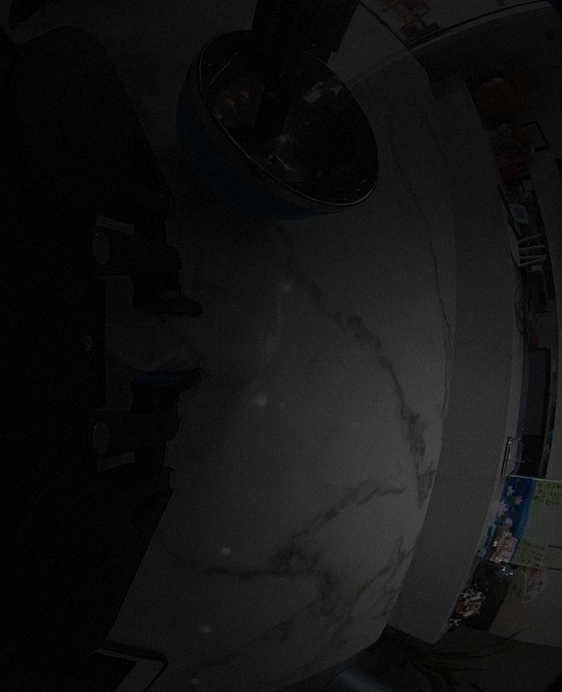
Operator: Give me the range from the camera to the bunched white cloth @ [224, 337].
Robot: 5.3 in from the camera.
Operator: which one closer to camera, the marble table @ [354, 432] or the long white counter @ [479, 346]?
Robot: Pretty sure it's the marble table.
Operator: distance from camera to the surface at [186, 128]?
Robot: Approximately 4.8 in.
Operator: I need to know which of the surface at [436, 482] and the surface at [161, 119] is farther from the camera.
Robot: I think the surface at [436, 482].
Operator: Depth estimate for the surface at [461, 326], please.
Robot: That's 48.6 in.
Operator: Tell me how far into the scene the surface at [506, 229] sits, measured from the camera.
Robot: 44.2 in from the camera.
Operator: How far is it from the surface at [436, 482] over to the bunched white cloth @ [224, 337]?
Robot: I get 52.3 in.
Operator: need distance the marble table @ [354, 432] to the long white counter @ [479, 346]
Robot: It's about 46.9 in.
